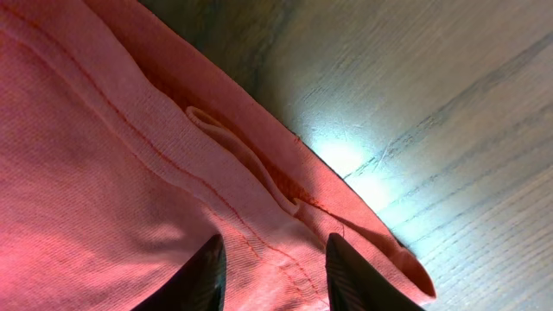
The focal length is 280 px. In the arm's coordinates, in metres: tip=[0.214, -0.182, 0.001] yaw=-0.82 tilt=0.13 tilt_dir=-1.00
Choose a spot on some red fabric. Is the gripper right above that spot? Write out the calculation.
Red fabric: pixel (150, 162)
Spot straight below the gripper: (271, 245)
Error right in the image ≈ -0.035 m
Error up in the image ≈ 0.036 m
Image right, in the arm's axes = (cos(yaw), sin(yaw)) = (cos(-0.82), sin(-0.82)) = (0.682, -0.731)
Image up, in the arm's axes = (-sin(yaw), cos(yaw)) = (0.731, 0.682)
Move = error right * image right + error up * image up = -0.035 * (0.682, -0.731) + 0.036 * (0.731, 0.682) = (0.002, 0.050) m
Goal = tip + move = (0.214, -0.182) + (0.002, 0.050) = (0.216, -0.132) m
Length of the move = sqrt(0.002^2 + 0.050^2) = 0.050 m
Lined up (within 0.02 m)? 0.050 >= 0.02, so no
